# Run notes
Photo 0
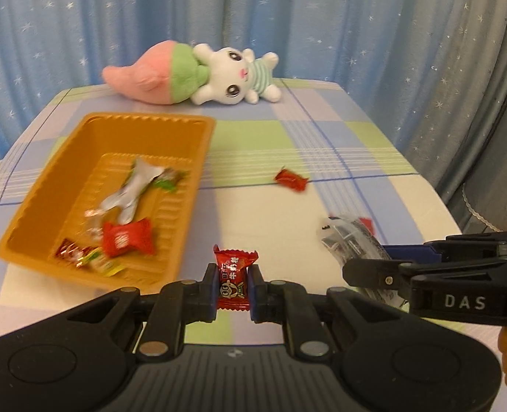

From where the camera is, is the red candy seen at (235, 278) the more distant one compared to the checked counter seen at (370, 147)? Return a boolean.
False
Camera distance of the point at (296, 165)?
Roughly 16.8 inches.
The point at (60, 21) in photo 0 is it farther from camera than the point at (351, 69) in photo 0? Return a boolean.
False
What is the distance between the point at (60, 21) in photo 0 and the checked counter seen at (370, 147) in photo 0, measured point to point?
Roughly 32.4 inches.
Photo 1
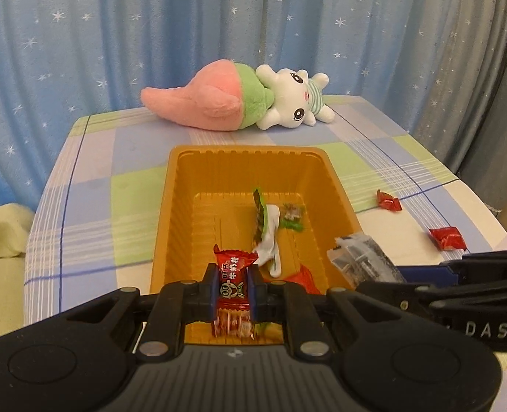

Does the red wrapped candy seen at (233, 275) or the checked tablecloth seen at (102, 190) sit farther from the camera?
The checked tablecloth.
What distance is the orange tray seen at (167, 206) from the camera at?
Roughly 10.8 inches.
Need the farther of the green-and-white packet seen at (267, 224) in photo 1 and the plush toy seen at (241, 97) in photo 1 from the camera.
The plush toy.
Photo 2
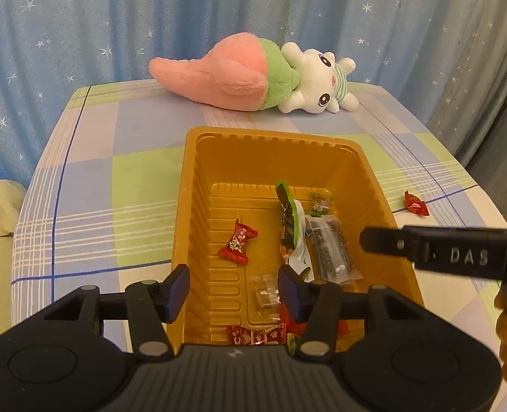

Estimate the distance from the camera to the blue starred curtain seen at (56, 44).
Roughly 15.8 inches.
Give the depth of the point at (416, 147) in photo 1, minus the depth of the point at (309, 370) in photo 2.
19.8 inches.
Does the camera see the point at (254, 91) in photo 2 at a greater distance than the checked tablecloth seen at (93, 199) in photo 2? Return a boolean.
True
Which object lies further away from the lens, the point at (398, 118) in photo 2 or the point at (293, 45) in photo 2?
The point at (398, 118) in photo 2.
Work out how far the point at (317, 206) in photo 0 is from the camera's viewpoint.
Roughly 14.8 inches.
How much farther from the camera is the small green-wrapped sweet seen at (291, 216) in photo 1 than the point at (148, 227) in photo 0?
2.0 inches.
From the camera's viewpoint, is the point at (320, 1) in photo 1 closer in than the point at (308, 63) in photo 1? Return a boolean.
True
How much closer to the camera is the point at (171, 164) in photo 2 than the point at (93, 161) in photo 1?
2.9 inches.
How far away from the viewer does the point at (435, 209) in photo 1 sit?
Roughly 16.2 inches.
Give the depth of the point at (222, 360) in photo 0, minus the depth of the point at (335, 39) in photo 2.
-22.2 inches.
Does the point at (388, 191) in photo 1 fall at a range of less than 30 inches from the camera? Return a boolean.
True
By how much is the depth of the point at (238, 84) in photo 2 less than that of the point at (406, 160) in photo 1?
5.9 inches.
